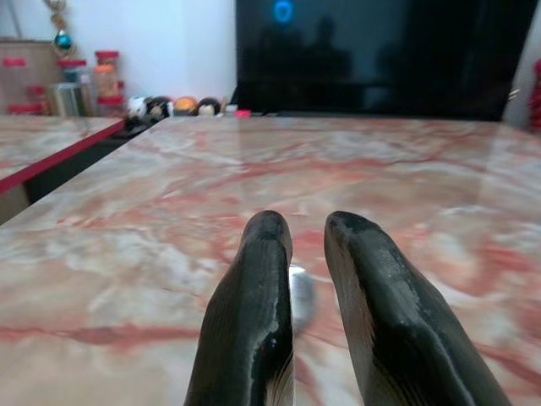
Prompt: Is the surface at (117, 171) further away from the camera than the surface at (452, 259)? Yes or no?
Response: yes

Prompt: Is the surface at (171, 201) further away from the camera than the surface at (110, 383)? Yes or no?
Response: yes

Prompt: Is the surface at (188, 209) further away from the camera than the surface at (457, 252)? Yes or no?
Response: yes

Prompt: Length of the straight line joining the surface at (434, 224) and the surface at (110, 383) (mm)?
Response: 295 millimeters

Prompt: Report the depth value at the surface at (434, 224). (in mm)
Response: 327 millimeters

